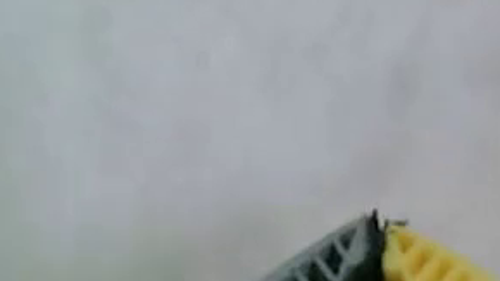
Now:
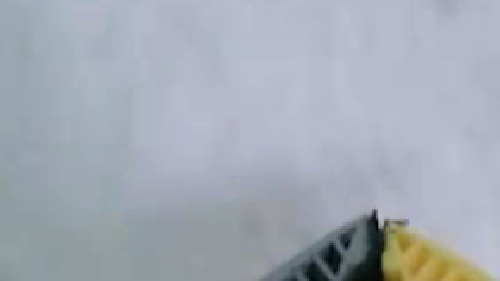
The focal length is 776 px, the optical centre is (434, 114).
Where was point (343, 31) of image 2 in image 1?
[291, 223]
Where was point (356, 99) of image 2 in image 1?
out of view
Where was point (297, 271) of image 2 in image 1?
on the gripper
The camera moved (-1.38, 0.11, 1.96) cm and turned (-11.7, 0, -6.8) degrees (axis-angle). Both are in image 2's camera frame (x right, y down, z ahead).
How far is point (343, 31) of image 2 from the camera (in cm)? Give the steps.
Match in image 1: (291, 223)
Lens distortion: small
Without the rotation = (291, 223) rotated by (11.7, 0, 6.8) degrees = (289, 47)
Disparity in x = 289 - 343 = -54 px
Pixels from centre = 289 - 434 = -145 px
Depth = (focal length * move right - pixels from centre * move ahead) / disparity = (776 * (-1.38) - (-145) * 1.96) / (-54) = (-1070.88 - (-284.2)) / (-54) = -786.68 / (-54) = 14.6 cm
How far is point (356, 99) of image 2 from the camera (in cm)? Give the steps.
Match in image 1: out of view, so can't triangulate
Depth ≈ 14.6 cm
